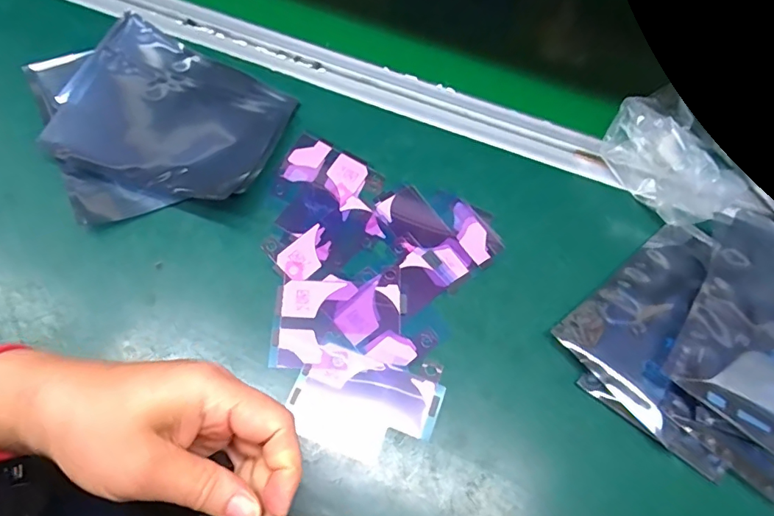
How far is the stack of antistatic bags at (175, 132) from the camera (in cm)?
34.5
